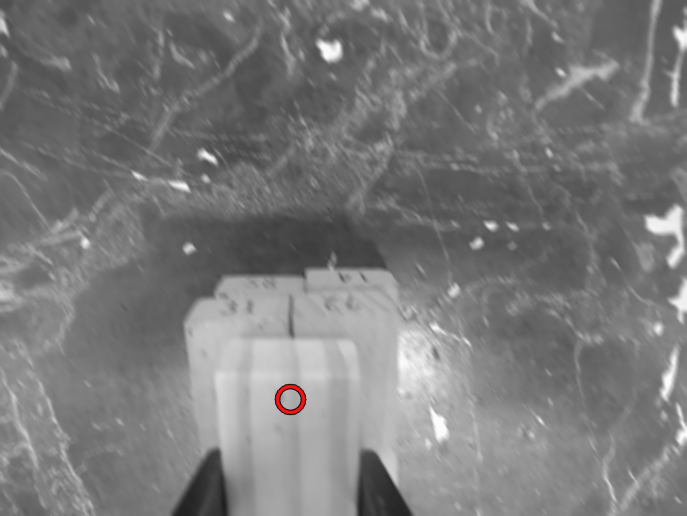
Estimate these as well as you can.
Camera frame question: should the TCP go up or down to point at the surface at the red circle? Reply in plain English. Up, as the camera sees it.
